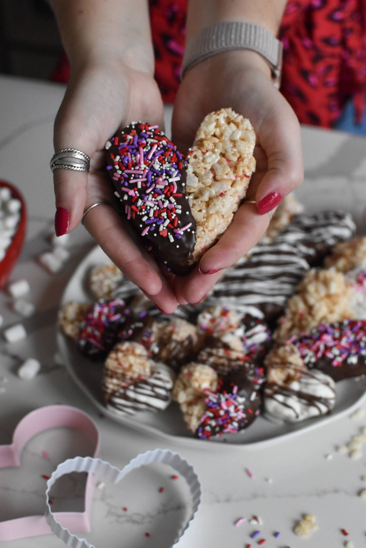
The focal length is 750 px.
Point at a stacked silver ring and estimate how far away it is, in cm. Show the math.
Position in the image: (70, 160)
Edge pixels: (51, 159), (89, 161)
Span in pixels = √((89 - 51)² + (161 - 159)²) = 38 px
Real span ≈ 2.2 cm
Depth = focal length × real span / span in pixels = 750 × 2.2 / 38 = 43.4 cm
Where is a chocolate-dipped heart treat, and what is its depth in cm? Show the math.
Position in the image: (183, 184)
Edge pixels: (138, 233), (242, 116)
Span in pixels = √((242 - 138)² + (233 - 116)²) = 157 px
Real span ≈ 9.3 cm
Depth = focal length × real span / span in pixels = 750 × 9.3 / 157 = 44.4 cm
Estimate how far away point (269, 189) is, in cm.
43.5
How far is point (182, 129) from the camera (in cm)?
52.1
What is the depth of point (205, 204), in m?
0.445
